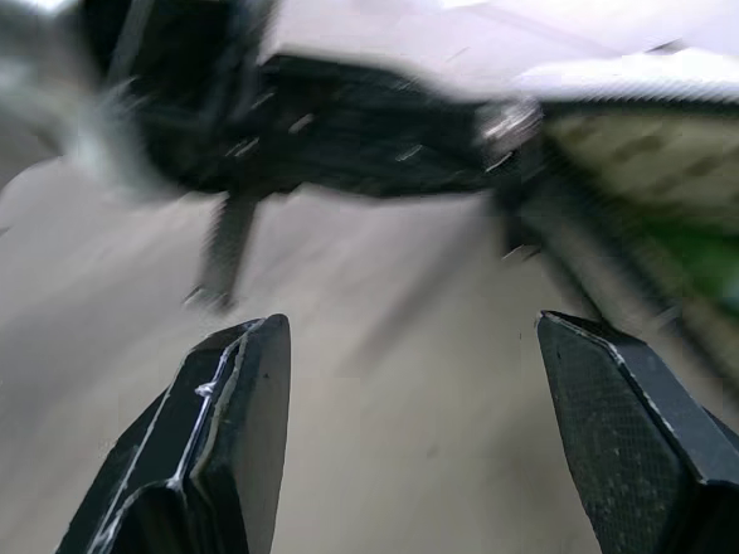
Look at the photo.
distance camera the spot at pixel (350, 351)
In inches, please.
7.7

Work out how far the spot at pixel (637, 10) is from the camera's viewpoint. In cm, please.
24.0

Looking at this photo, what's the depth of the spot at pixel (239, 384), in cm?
7.0

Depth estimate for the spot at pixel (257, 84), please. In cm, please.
13.3

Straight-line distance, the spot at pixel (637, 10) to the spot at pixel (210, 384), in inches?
10.6

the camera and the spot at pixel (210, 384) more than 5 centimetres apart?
Yes

